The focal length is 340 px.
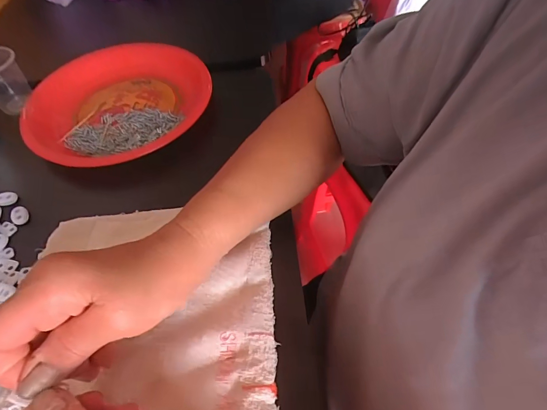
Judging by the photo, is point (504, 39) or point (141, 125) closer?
point (504, 39)

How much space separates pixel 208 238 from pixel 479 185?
0.555ft

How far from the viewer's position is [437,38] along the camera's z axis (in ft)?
0.730

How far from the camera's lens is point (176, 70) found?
46.5cm

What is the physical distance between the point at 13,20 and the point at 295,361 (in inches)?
30.24

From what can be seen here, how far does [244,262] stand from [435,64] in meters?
0.205

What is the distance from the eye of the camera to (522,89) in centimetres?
17.8

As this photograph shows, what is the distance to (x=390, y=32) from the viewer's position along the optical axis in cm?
28.1

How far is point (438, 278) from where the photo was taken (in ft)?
0.663

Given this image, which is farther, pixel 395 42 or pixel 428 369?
pixel 395 42

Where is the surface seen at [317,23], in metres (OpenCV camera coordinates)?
(0.133, -0.545, 1.028)

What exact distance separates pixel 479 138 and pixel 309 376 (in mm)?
288

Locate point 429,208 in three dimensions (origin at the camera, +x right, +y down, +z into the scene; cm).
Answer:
(9.8, 0.2, 21.6)

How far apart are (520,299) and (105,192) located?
38.8cm

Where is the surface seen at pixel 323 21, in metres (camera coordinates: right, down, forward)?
(0.152, -0.557, 1.040)

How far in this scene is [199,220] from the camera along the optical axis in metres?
0.239

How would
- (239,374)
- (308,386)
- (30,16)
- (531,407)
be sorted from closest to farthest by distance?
(531,407), (239,374), (308,386), (30,16)

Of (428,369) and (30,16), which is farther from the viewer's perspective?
(30,16)

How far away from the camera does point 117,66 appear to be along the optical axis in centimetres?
48.6

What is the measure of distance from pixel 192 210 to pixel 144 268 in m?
0.058

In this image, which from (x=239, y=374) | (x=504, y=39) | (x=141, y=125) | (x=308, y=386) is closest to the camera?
(x=504, y=39)

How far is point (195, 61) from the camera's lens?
45.4cm

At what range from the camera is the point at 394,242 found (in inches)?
9.31
